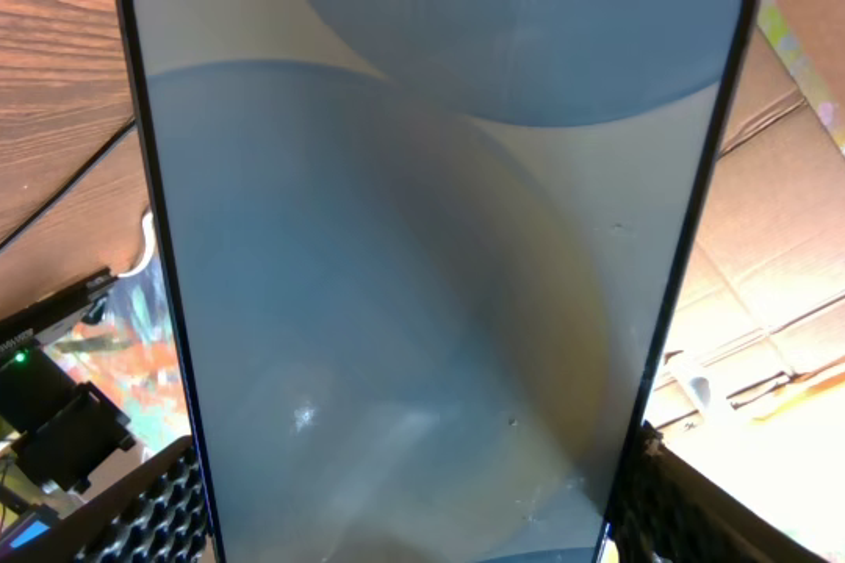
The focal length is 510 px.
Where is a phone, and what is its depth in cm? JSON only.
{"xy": [429, 158], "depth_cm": 6.6}
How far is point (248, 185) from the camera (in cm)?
6.7
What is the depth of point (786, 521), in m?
0.973
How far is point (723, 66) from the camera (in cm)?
6.1
